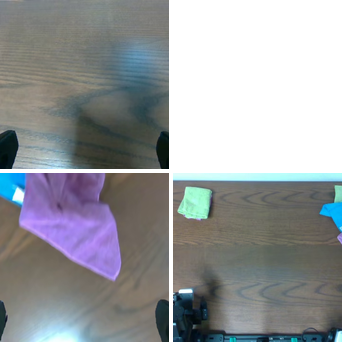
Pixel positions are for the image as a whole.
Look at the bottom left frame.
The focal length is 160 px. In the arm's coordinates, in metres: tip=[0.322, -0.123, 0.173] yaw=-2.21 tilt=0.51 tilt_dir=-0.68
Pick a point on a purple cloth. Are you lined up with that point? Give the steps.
Purple cloth: at (75, 227)
Where the gripper would land: (76, 283)
Offset right in the image: about -0.003 m
Offset up in the image: about 0.098 m
Image right, in the arm's axes = (cos(yaw), sin(yaw)) = (cos(-2.21), sin(-2.21)) = (-0.597, -0.803)
Image up, in the arm's axes = (-sin(yaw), cos(yaw)) = (0.803, -0.597)
Move = offset right * image right + offset up * image up = -0.003 * (-0.597, -0.803) + 0.098 * (0.803, -0.597) = (0.080, -0.056) m
New position = tip + move = (0.322, -0.123) + (0.080, -0.056) = (0.402, -0.179) m
Distance to move = sqrt(0.080^2 + (-0.056)^2) = 0.098 m
Lined up (within 0.02 m)? 0.098 >= 0.02, so no
